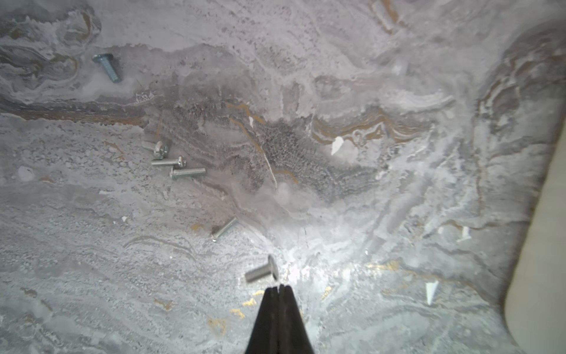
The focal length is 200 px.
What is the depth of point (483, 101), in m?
0.140
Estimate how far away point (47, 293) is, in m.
0.145
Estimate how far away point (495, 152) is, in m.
0.145
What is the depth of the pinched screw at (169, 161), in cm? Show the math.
Actual span: about 2.3 cm
Opposite edges: (151, 161), (186, 161)
Span in the image = 186 - 151 = 35 px
Distance from the camera = focal length * actual span / span in the image = 200 * 2.3 / 35 = 13.1 cm
